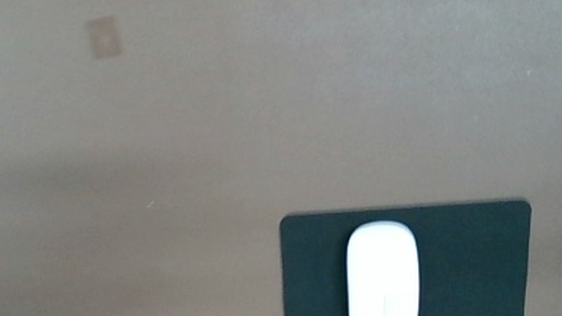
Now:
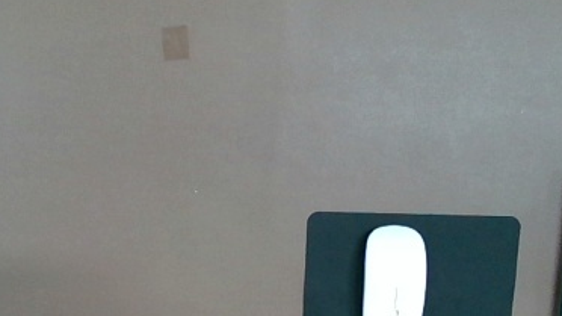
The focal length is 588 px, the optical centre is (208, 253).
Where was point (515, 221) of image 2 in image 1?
[524, 204]
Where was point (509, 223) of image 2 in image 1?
[517, 207]
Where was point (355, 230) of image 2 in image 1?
[335, 232]
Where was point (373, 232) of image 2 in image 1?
[355, 232]
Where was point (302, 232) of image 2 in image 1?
[275, 238]
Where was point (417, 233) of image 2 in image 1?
[406, 229]
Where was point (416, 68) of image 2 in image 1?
[393, 35]
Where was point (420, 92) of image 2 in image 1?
[401, 63]
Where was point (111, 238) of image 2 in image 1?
[65, 262]
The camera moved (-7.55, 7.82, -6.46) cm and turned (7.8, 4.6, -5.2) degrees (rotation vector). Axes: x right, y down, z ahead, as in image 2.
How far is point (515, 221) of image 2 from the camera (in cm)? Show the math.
In image 1: (524, 204)
Lens distortion: small
With the camera's turn undone = (524, 204) rotated by (-7.8, -4.6, 5.2) degrees = (465, 310)
Parallax in y = 310 − 221 = 89 px
Pixels from centre = 310 − 253 = 57 px
Depth = (focal length × move down − pixels from centre × move ahead) / parallax = (588 × 7.82 − 57 × (-6.46)) / 89 = (4598.16 − (-368.22)) / 89 = 4966.38 / 89 = 55.8 cm
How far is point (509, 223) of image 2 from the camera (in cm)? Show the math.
In image 1: (517, 207)
Lens distortion: small
With the camera's turn undone = (517, 207) rotated by (-7.8, -4.6, 5.2) degrees = (459, 312)
Parallax in y = 312 − 223 = 89 px
Pixels from centre = 312 − 253 = 59 px
Depth = (focal length × move down − pixels from centre × move ahead) / parallax = (588 × 7.82 − 59 × (-6.46)) / 89 = (4598.16 − (-381.14)) / 89 = 4979.3 / 89 = 55.9 cm
